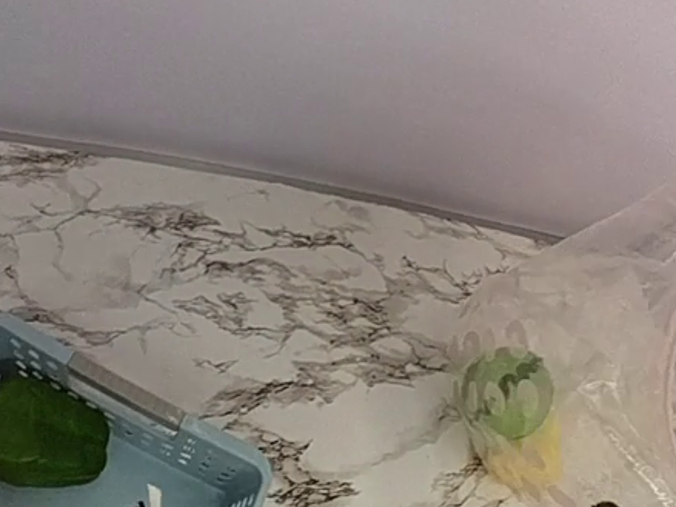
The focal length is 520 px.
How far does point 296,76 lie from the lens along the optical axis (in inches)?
19.11

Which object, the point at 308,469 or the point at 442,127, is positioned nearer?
the point at 308,469

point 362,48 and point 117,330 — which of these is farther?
point 362,48

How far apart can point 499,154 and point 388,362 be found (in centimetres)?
28.9

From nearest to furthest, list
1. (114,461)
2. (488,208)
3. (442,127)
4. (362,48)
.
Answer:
(114,461), (362,48), (442,127), (488,208)

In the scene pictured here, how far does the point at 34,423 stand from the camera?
27.3cm

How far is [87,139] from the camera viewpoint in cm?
50.1

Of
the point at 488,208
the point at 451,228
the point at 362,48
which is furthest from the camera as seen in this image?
the point at 488,208

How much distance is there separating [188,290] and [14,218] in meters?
0.18

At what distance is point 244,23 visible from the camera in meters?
0.43

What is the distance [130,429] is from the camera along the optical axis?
322mm

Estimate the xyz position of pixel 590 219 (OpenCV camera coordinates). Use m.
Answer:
(0.379, -0.053, 0.718)

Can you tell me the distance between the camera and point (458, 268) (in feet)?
1.95

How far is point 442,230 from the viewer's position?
620mm

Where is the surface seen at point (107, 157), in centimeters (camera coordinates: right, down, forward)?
(-23.5, -9.8, 48.9)

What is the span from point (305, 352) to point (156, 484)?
0.18 m

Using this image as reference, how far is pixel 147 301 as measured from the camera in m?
0.42

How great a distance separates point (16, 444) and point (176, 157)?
340mm

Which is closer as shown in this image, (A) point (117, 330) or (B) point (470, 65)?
(A) point (117, 330)

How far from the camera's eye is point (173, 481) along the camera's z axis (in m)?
0.34

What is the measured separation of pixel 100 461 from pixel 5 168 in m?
0.31

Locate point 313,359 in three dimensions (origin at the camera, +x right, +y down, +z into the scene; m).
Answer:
(-0.022, 0.093, 0.452)

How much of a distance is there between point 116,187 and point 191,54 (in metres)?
0.14
